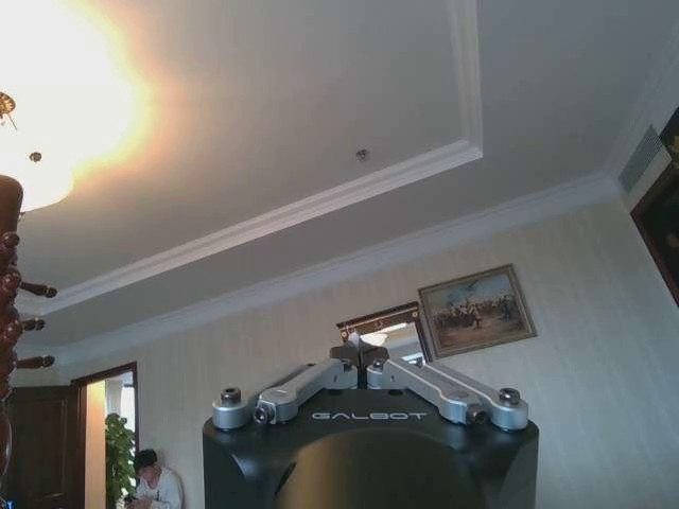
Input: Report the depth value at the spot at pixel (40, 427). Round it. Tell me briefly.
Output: Somewhere near 14 ft.
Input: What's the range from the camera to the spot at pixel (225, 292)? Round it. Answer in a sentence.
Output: That's 14 ft.
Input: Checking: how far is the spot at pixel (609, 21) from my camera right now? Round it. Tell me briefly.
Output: Estimated at 6 ft.
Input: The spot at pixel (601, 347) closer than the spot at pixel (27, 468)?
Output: yes
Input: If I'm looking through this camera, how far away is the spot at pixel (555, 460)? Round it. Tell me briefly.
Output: 10 ft.
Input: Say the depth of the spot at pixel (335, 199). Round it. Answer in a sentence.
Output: It's roughly 10 ft from the lens.
